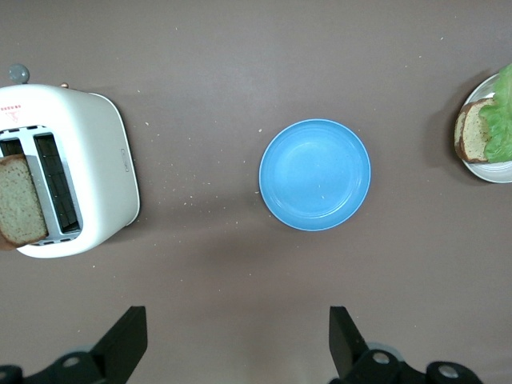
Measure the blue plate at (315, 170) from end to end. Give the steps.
Real size ≈ 19.9 cm
Endpoints: (314, 119), (314, 230)
Size in pixels = 230 − 119 = 111 px
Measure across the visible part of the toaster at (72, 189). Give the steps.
Real size ≈ 21.2 cm
Endpoints: (52, 86), (84, 250)
Size in pixels = √((84 − 52)² + (250 − 86)²) = 167 px
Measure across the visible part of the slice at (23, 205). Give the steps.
Real size ≈ 11.1 cm
Endpoints: (23, 245), (24, 156)
Size in pixels = √((24 − 23)² + (245 − 156)²) = 89 px
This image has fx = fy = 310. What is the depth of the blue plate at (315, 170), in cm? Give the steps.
Distance from the camera = focal length × real size / size in pixels = 310 × 19.9 / 111 = 55.6 cm
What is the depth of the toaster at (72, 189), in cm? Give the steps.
Distance from the camera = focal length × real size / size in pixels = 310 × 21.2 / 167 = 39.4 cm
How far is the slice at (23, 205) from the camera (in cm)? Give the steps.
Distance from the camera = focal length × real size / size in pixels = 310 × 11.1 / 89 = 38.7 cm
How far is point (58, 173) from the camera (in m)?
0.413
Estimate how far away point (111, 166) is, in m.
0.453
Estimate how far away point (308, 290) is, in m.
0.614
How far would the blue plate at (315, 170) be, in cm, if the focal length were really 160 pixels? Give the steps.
Distance from the camera = focal length × real size / size in pixels = 160 × 19.9 / 111 = 28.7 cm
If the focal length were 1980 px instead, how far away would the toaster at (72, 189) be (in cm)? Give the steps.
Distance from the camera = focal length × real size / size in pixels = 1980 × 21.2 / 167 = 251.4 cm
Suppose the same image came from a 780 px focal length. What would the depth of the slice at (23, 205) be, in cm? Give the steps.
Distance from the camera = focal length × real size / size in pixels = 780 × 11.1 / 89 = 97.3 cm
